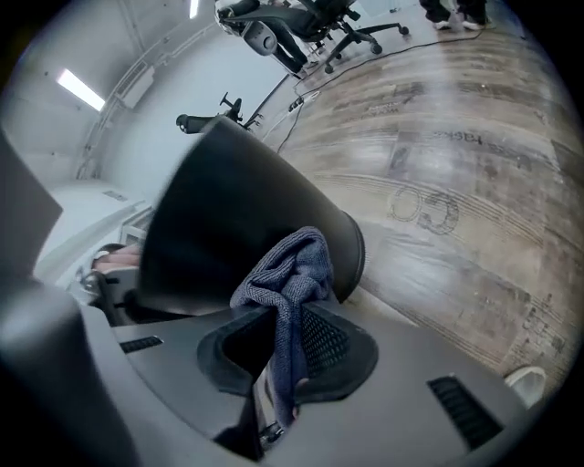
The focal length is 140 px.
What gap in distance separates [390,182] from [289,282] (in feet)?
0.829

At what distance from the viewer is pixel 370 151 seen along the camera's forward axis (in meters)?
0.266

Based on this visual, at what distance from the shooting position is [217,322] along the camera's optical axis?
6.2 centimetres

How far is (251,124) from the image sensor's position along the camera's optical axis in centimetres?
185.6

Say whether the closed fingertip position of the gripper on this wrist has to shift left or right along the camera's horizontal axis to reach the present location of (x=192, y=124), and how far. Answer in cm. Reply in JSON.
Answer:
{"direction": "left", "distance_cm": 132.8}

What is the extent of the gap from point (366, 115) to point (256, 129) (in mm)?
1717

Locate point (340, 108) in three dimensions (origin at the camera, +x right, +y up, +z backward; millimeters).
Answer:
(197, 479, -411)

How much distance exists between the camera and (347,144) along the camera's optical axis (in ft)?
1.075

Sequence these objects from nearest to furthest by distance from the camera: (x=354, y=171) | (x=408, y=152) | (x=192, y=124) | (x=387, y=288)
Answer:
(x=387, y=288)
(x=408, y=152)
(x=354, y=171)
(x=192, y=124)

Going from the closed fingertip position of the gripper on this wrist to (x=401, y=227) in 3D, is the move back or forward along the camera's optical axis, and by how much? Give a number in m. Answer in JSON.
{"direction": "forward", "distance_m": 0.075}

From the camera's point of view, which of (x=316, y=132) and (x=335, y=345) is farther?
(x=316, y=132)

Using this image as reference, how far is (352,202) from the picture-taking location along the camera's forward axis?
0.263 metres

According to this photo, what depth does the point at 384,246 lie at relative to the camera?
19.3cm

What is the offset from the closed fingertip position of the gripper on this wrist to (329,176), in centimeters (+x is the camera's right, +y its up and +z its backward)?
(11.0, 19.6, -22.8)

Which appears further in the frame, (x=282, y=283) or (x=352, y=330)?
(x=282, y=283)

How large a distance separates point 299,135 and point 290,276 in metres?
0.665

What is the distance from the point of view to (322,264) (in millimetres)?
108

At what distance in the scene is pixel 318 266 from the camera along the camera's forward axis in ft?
0.350

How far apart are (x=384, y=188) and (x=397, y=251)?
119mm

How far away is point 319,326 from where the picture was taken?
0.249ft

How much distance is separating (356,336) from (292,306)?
0.170 feet

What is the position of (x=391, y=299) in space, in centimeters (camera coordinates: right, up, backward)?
(14.3, -9.6, -15.9)

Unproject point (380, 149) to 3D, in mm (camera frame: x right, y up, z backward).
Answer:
(200, 184, -248)

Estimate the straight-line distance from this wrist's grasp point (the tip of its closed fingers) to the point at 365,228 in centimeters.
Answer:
19.3

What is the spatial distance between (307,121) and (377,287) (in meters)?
0.731

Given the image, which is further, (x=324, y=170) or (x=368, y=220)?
(x=324, y=170)

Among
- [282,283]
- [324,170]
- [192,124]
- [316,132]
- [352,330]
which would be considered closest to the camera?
[352,330]
